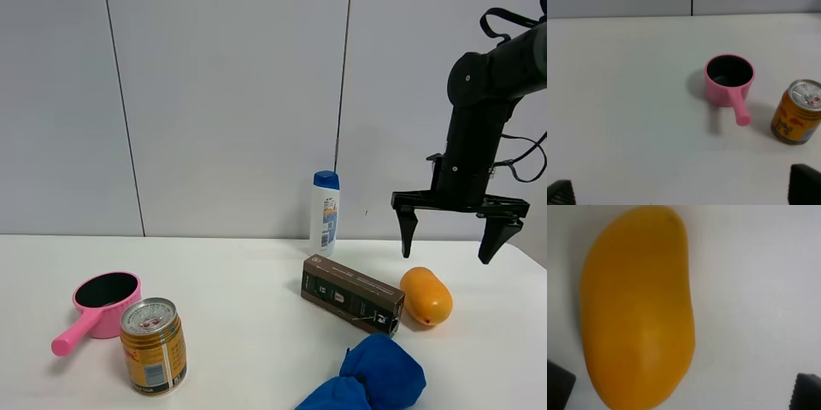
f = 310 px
### Please report the distance between the fingertips and the mango at (639, 312). (Unit: mm) Number only.
52

